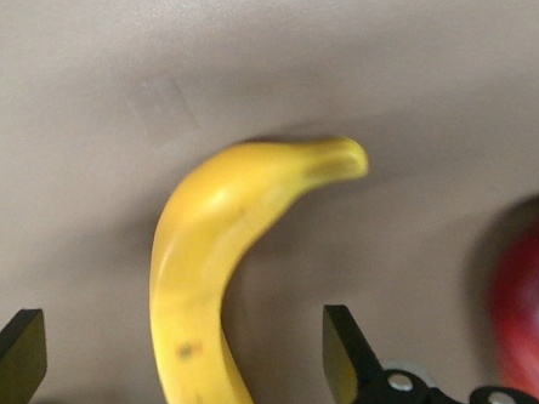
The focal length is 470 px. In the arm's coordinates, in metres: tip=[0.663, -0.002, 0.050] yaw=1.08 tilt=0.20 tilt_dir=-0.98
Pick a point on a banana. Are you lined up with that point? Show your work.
Banana: pixel (208, 280)
Where the gripper would land: (196, 278)
Gap right in the image ≈ 0.005 m
Gap up in the image ≈ -0.002 m
Image right, in the arm's axes = (cos(yaw), sin(yaw)) = (cos(1.08), sin(1.08)) = (0.471, 0.882)
Image up, in the arm's axes = (-sin(yaw), cos(yaw)) = (-0.882, 0.471)
Move = gap right × image right + gap up × image up = 0.005 × (0.471, 0.882) + (-0.002) × (-0.882, 0.471) = (0.004, 0.003) m
New position = tip + move = (0.663, -0.002) + (0.004, 0.003) = (0.667, 0.001) m
Distance to move = √(0.004² + 0.003²) = 0.005 m
Lined up (within 0.02 m)? 0.005 < 0.02, so yes
